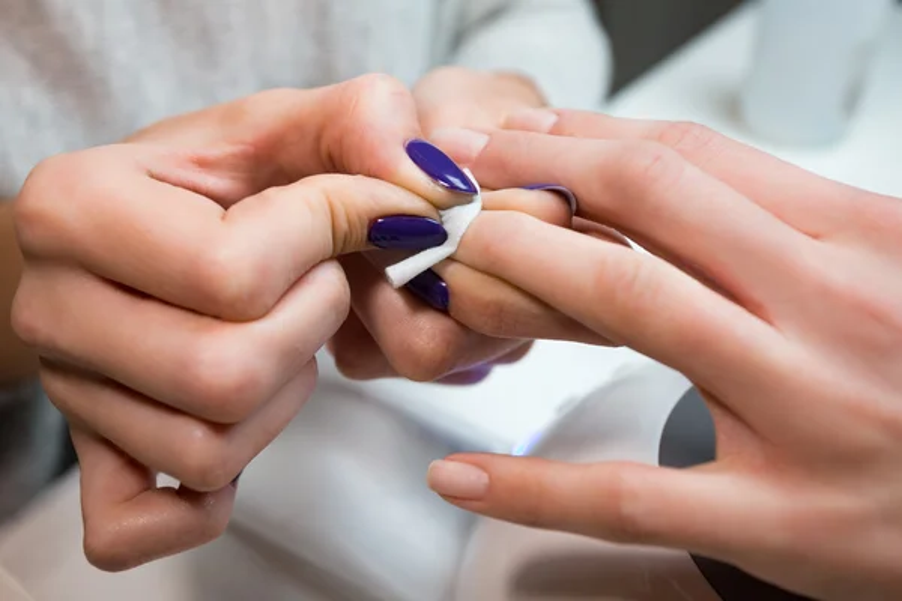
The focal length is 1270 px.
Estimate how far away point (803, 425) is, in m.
0.210
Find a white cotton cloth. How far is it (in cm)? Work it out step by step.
Position in the image: (444, 251)
Endpoints: (396, 287), (481, 191)
Size in the image = √((481 - 396)² + (287 - 191)²) = 128 px
Actual size ≈ 2.6 cm
Depth = focal length × actual size / size in the image = 1270 × 2.6 / 128 = 25.8 cm
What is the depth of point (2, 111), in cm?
32.0
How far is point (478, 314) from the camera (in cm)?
25.4
